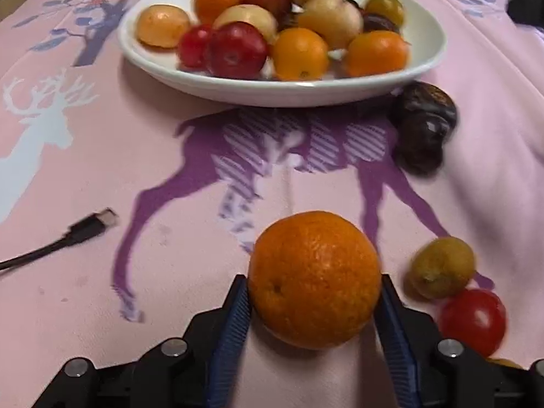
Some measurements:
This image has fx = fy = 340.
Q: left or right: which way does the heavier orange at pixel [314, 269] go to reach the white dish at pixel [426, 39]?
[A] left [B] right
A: B
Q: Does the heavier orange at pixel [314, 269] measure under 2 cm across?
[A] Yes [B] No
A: B
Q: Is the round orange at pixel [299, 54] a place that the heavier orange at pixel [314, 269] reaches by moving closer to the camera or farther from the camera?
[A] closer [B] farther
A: B
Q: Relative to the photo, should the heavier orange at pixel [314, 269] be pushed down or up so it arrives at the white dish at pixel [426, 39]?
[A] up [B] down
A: A
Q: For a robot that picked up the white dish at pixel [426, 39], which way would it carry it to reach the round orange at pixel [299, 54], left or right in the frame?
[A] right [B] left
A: B
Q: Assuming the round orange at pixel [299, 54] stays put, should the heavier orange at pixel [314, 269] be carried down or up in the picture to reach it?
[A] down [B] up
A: B
